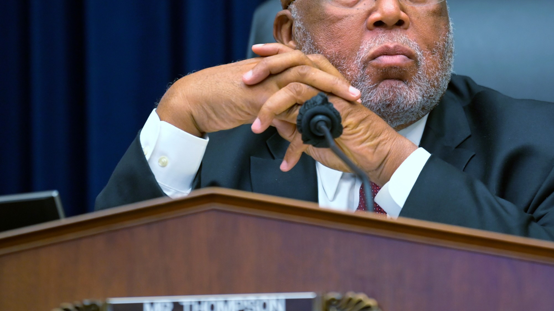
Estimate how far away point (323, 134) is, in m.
3.83
